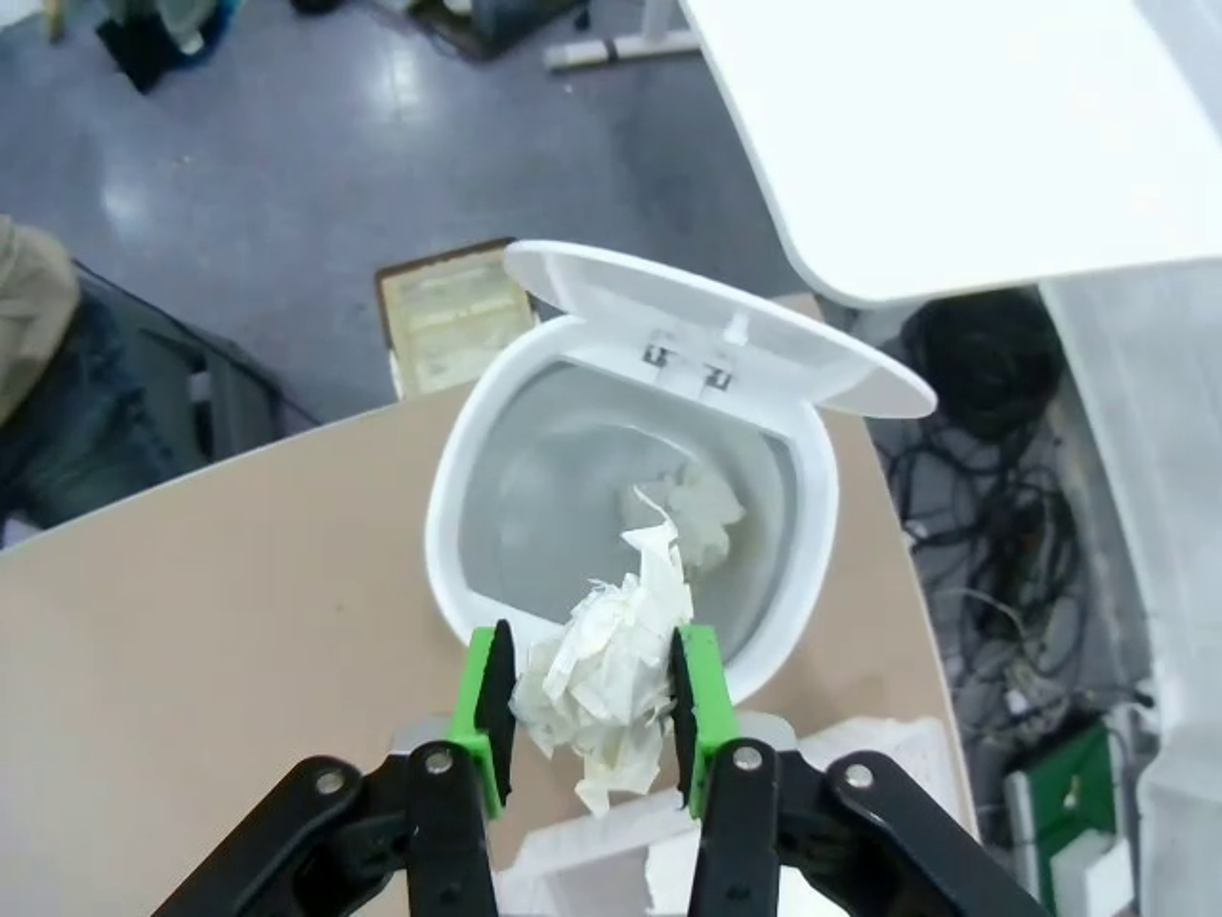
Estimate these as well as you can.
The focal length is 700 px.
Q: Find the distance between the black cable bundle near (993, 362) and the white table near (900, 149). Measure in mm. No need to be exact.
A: 1021
